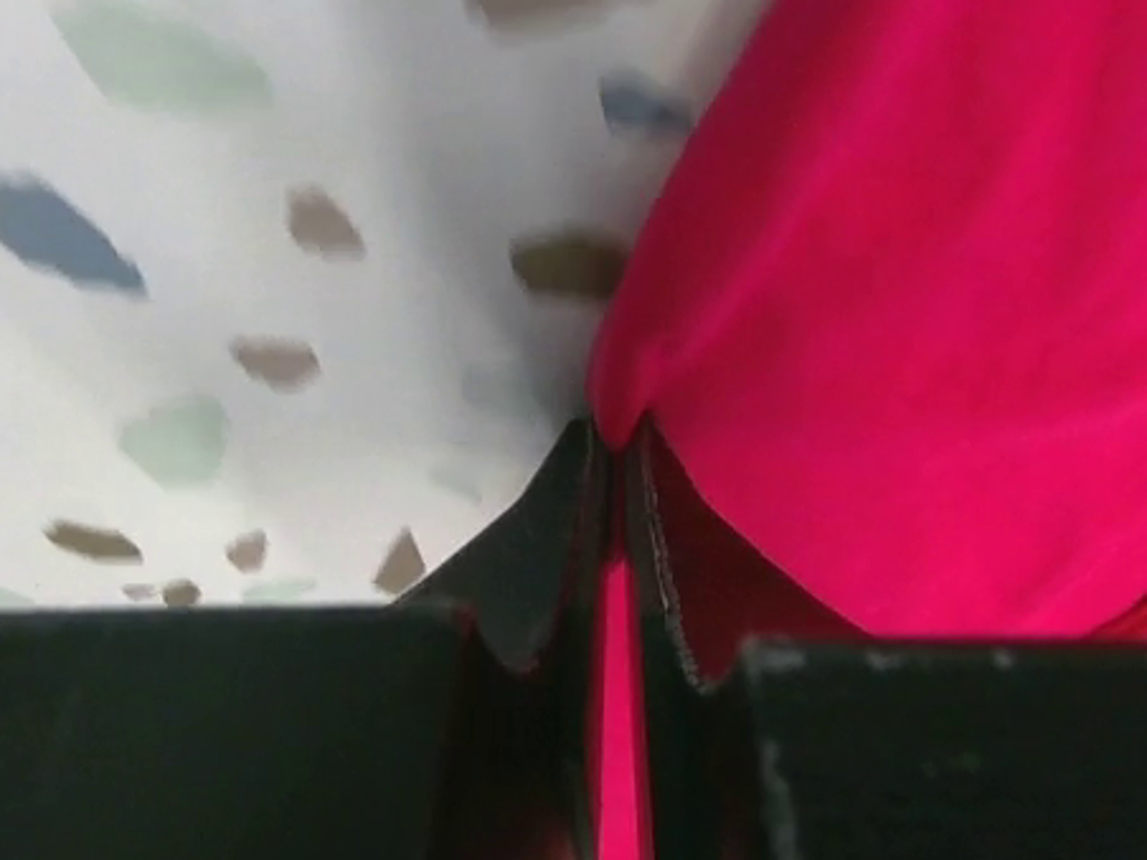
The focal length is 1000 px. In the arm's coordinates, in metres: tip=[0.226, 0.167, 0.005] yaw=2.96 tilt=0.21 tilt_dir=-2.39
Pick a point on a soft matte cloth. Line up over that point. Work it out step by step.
Soft matte cloth: at (1018, 285)
Where the gripper would land: (614, 435)
Gap right in the picture ≈ 0.056 m
Gap up in the picture ≈ 0.024 m
Picture right, in the arm's axes = (cos(yaw), sin(yaw)) = (cos(2.96), sin(2.96)) = (-0.984, 0.181)
Picture up, in the arm's axes = (-sin(yaw), cos(yaw)) = (-0.181, -0.984)
Move = gap right × picture right + gap up × picture up = 0.056 × (-0.984, 0.181) + 0.024 × (-0.181, -0.984) = (-0.059, -0.013) m
New position = tip + move = (0.226, 0.167) + (-0.059, -0.013) = (0.167, 0.154) m
Length of the move = √((-0.059)² + (-0.013)²) = 0.060 m
Lined up before moving (within 0.02 m)? 0.060 ≥ 0.02, so no
